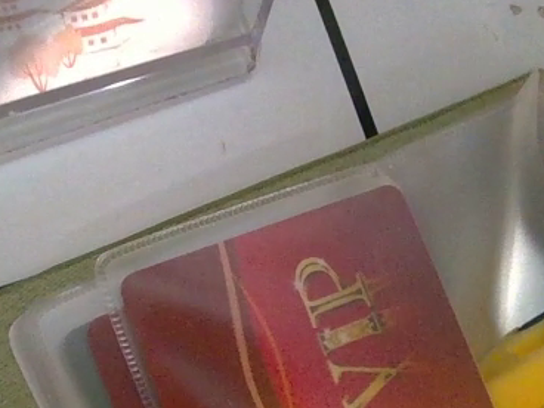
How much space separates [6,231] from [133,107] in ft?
0.110

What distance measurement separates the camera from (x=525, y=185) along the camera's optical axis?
0.156m

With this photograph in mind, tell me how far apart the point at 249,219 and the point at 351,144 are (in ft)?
0.120

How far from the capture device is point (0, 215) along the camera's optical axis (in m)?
0.097

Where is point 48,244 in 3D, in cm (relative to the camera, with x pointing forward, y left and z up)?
(9.9, 3.9, -0.7)

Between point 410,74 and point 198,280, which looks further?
point 410,74

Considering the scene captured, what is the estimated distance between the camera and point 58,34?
0.298ft

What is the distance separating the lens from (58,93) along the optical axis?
98mm

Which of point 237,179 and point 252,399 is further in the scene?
point 237,179

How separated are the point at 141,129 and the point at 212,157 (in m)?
0.015

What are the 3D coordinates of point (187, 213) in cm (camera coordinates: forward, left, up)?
(11.2, 1.6, -0.2)

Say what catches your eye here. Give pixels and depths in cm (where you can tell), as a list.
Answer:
- clear box (8, 9)
- red VIP credit card (348, 334): 10.3 cm

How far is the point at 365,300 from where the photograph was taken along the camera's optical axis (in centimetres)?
10.5

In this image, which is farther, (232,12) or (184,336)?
(232,12)

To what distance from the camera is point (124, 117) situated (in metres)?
0.111

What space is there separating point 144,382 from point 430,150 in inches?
3.45

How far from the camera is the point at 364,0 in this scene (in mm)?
146

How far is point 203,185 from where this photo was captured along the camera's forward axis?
115 millimetres
